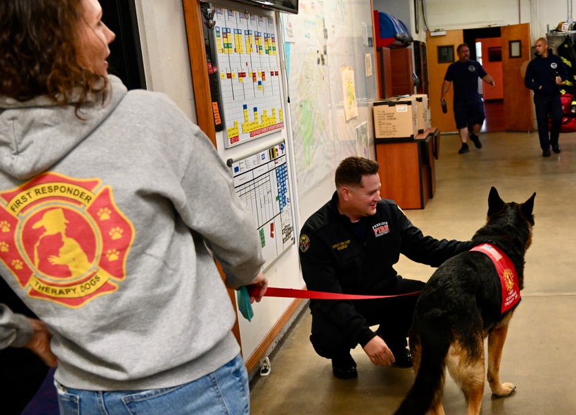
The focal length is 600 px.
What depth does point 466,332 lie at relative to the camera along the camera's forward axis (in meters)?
2.10

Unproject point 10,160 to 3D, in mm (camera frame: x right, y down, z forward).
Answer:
(-417, -71, 893)

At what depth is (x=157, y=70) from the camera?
7.37 ft

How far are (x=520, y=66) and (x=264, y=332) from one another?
10856mm

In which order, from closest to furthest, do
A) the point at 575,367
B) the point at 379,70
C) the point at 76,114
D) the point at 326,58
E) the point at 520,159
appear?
1. the point at 76,114
2. the point at 575,367
3. the point at 326,58
4. the point at 379,70
5. the point at 520,159

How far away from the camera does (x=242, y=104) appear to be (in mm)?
2843

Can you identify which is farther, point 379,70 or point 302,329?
point 379,70

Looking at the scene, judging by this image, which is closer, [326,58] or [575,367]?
[575,367]

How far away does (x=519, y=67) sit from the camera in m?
12.3

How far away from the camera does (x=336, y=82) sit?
474cm

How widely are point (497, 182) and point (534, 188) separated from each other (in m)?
0.60

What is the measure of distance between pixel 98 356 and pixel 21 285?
17cm

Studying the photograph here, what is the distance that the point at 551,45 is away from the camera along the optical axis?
490 inches

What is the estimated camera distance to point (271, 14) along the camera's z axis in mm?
3289

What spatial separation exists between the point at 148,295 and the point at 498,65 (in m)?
16.6

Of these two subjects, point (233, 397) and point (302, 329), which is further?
point (302, 329)

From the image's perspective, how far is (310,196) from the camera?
13.2 feet

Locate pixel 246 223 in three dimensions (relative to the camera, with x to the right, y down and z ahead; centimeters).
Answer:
(-7, 3, 106)

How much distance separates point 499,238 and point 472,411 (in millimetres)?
739

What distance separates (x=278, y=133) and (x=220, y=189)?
7.86ft

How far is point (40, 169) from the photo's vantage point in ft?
2.96

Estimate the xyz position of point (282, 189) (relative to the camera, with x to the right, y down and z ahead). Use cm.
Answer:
(-3, -10, 337)

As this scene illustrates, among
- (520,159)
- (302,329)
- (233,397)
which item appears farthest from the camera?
(520,159)
